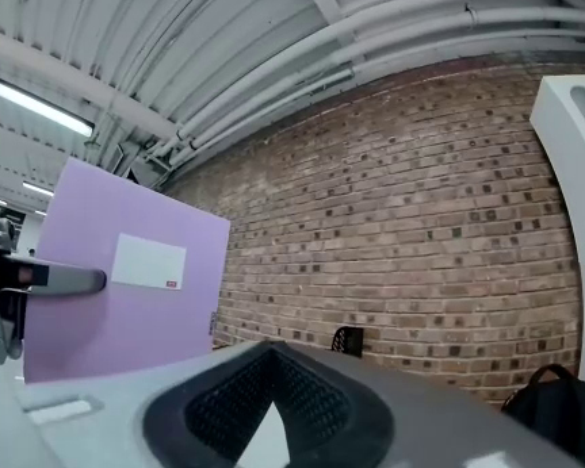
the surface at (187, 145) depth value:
182.2 centimetres
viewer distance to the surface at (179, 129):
176.9 centimetres
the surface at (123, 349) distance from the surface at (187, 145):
212.4 centimetres
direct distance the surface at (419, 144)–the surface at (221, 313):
157.7 centimetres
